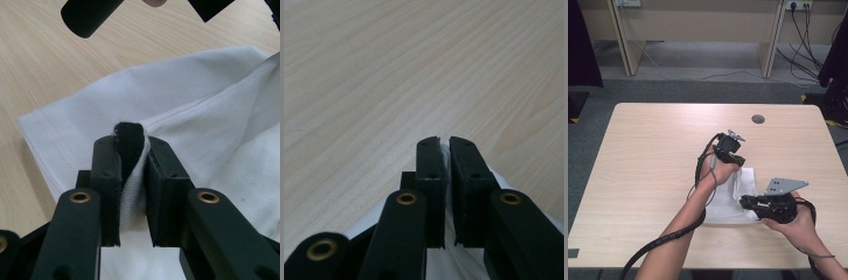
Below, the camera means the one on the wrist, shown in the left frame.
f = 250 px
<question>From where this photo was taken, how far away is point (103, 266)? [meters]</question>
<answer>~0.135 meters</answer>
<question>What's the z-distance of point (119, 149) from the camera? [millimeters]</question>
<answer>~96 millimeters</answer>
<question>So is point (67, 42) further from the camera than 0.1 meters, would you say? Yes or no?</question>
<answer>yes</answer>
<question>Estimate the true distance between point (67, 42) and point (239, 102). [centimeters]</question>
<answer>~23.8 centimeters</answer>
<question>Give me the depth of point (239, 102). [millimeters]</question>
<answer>~145 millimeters</answer>
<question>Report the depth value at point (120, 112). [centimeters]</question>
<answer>~22.0 centimeters</answer>
